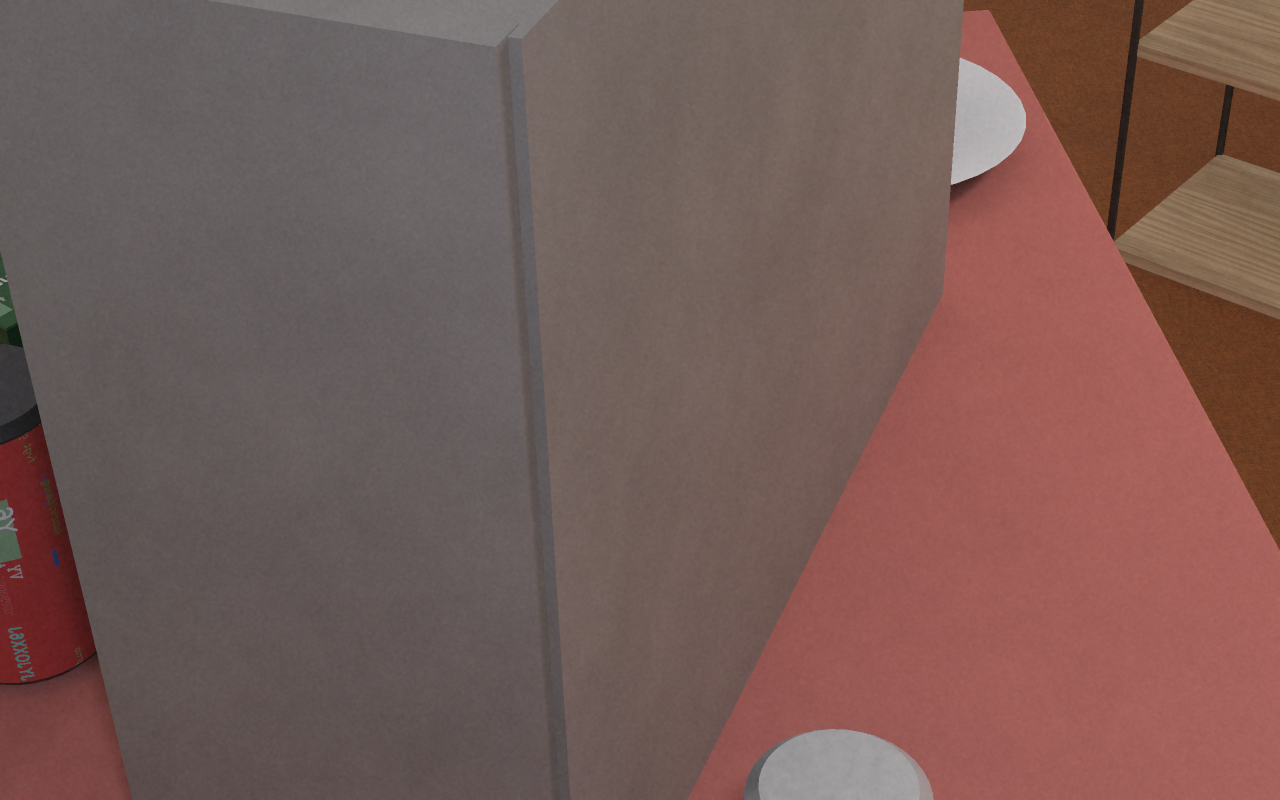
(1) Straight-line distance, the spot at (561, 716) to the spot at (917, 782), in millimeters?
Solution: 105 millimetres
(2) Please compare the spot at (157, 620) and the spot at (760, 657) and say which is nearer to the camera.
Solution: the spot at (157, 620)
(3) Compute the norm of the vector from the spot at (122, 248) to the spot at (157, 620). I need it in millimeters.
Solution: 139 millimetres
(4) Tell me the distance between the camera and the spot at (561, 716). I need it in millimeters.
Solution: 619 millimetres
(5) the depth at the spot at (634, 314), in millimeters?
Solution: 604 millimetres
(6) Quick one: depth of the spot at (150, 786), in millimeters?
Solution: 708 millimetres
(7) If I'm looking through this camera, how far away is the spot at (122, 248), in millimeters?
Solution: 568 millimetres
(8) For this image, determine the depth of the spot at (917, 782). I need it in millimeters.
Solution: 593 millimetres
